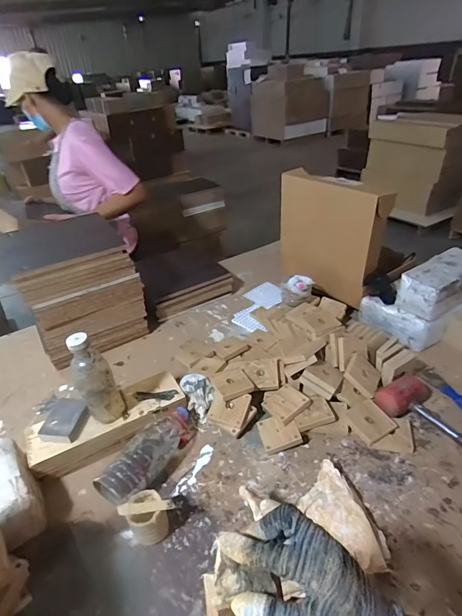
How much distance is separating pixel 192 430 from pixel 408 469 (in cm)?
46.4

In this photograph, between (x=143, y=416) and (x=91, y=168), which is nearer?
(x=143, y=416)

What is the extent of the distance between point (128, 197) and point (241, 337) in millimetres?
772

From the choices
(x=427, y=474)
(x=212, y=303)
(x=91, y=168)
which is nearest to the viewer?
(x=427, y=474)

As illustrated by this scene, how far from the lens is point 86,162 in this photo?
1.433 m

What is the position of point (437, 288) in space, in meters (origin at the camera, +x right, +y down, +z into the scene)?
(0.527, -0.048, 0.954)

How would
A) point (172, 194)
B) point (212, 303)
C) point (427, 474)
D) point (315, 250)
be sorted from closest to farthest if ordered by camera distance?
point (427, 474) < point (315, 250) < point (212, 303) < point (172, 194)

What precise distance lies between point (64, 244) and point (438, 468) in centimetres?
114.6

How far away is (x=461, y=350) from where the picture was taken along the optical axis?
987 mm

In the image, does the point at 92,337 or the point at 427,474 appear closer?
the point at 427,474

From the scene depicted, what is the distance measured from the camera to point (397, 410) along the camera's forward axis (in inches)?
31.73

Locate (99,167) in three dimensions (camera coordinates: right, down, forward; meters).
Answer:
(-0.494, -0.526, 1.438)

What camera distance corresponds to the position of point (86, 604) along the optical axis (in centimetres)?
56.5

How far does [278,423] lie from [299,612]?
543mm

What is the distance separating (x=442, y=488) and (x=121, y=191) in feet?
4.614

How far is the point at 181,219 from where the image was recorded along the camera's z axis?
2.222 m

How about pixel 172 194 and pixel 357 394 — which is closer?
pixel 357 394

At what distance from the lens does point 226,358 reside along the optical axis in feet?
3.360

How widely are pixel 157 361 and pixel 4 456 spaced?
0.446 metres

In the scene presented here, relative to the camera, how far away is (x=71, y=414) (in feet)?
2.556

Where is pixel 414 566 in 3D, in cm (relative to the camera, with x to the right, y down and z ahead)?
(29.0, 40.9, 56.1)

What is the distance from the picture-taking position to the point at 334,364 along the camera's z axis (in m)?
0.908

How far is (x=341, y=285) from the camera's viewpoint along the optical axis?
3.772ft
